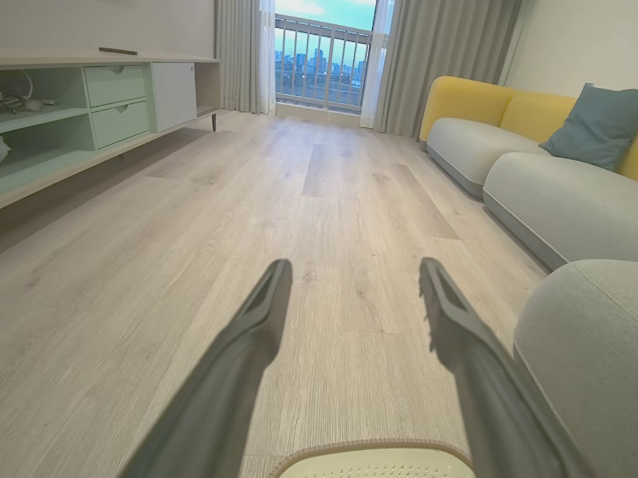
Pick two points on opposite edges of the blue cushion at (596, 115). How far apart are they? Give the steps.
Physical span ≈ 38.2 cm
Opposite edges: (575, 103), (635, 138)
Apparent span = √((635 - 575)² + (138 - 103)²) = 69 px
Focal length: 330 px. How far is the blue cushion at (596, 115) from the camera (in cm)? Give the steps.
Distance = focal length × physical span / apparent span = 330 × 38.2 / 69 = 182.7 cm
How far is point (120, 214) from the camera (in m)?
1.17
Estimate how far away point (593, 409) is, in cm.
48.4
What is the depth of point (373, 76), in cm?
373.0
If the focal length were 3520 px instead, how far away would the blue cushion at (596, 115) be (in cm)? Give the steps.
Distance = focal length × physical span / apparent span = 3520 × 38.2 / 69 = 1948.8 cm
